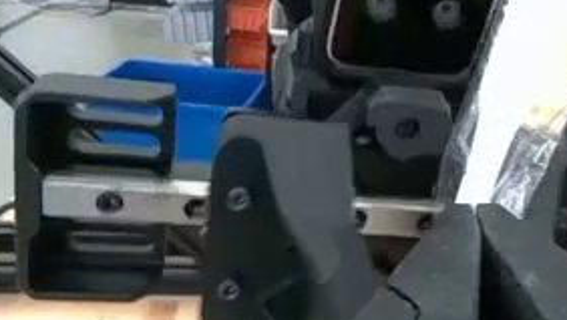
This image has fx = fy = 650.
- the shiny packet located at (553,35) depth value: 4.8 inches
- depth to the point at (553,260): 3.0 inches
- sensor-to-point at (45,256) distance: 7.2 inches
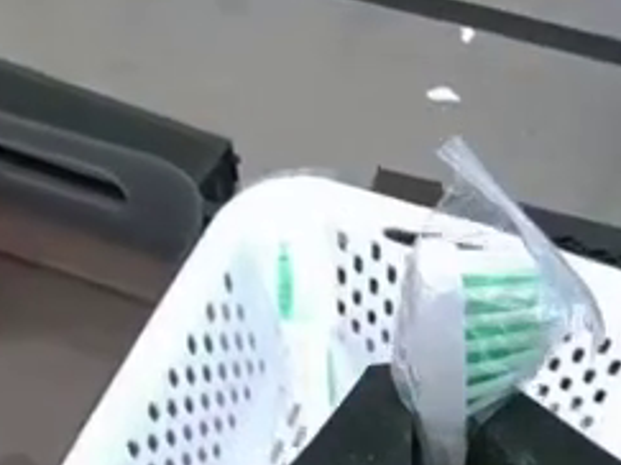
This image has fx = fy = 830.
- the white perforated bin located at (267,407) depth value: 11.2 inches
- depth to the point at (121,162): 10.5 inches
- sensor-to-point at (410,463) distance: 3.0 inches
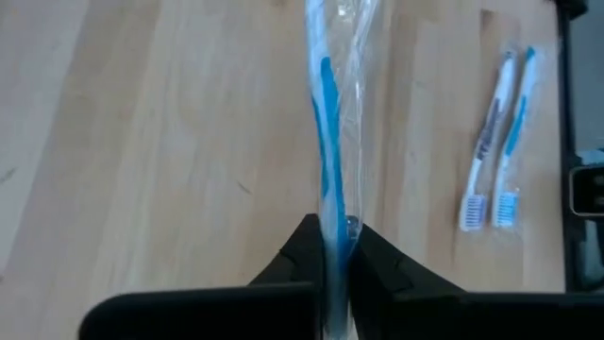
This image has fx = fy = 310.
- the toothbrush located at (328,142) depth value: 3.7 inches
- depth to the point at (399,44): 10.7 inches
- sensor-to-point at (389,193) distance: 9.7 inches
